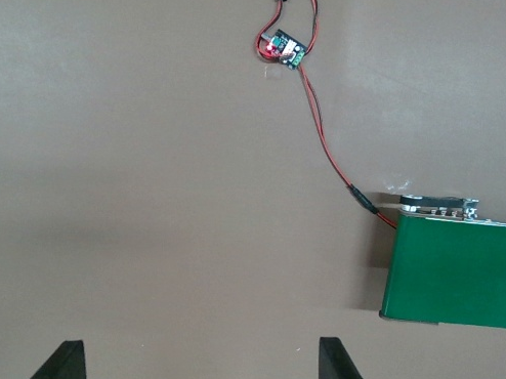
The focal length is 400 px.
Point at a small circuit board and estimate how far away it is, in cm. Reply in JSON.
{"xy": [282, 45], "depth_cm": 54.5}
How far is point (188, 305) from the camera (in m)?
0.626
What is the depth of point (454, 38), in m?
0.554
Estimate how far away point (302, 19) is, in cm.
54.7
